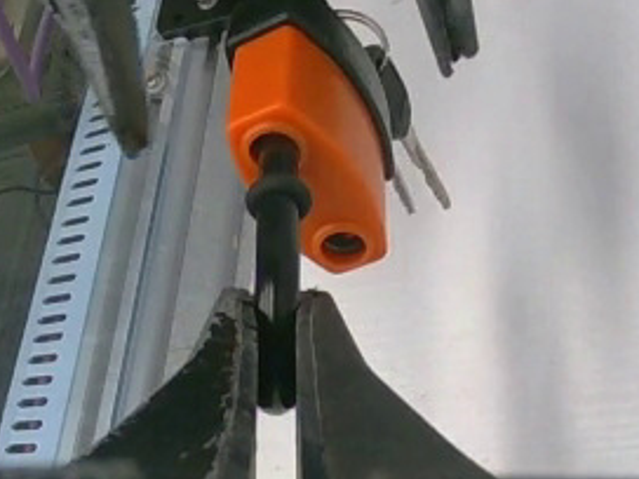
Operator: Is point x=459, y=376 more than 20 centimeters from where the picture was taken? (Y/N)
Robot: Y
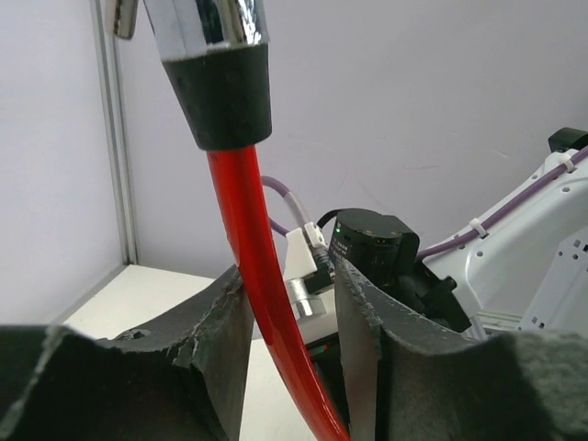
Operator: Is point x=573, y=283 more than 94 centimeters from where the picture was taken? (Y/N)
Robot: N
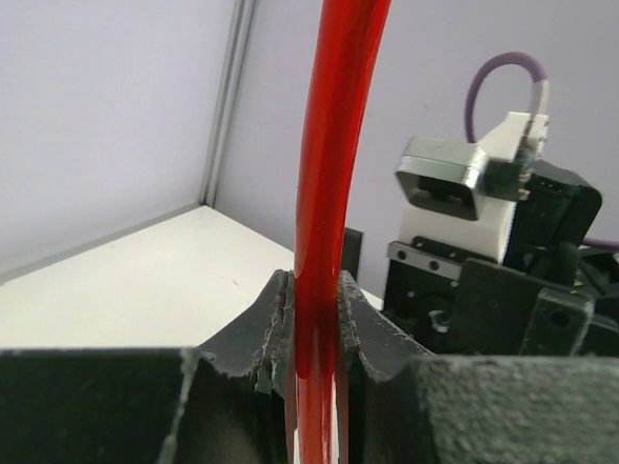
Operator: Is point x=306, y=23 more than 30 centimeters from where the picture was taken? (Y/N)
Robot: Y
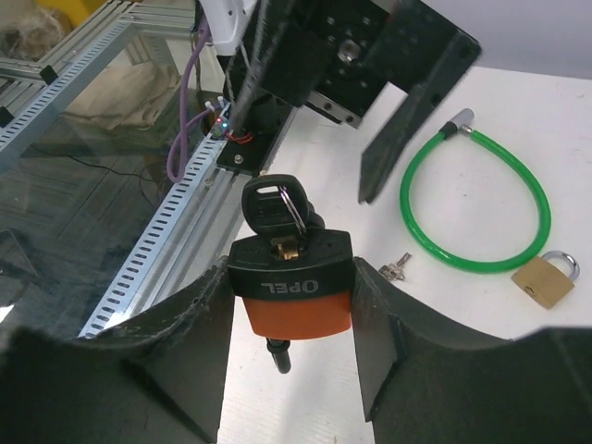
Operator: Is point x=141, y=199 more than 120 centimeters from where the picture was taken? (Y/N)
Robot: N
